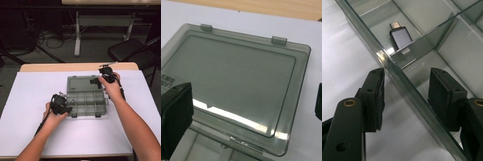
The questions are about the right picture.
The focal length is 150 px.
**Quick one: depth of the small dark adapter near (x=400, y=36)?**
4.5 inches

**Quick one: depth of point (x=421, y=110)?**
2.8 inches

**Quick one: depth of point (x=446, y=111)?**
2.8 inches

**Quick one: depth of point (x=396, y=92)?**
4.3 inches

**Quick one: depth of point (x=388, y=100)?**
4.2 inches

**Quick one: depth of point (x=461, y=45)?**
3.7 inches

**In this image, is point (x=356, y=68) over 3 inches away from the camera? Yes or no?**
Yes

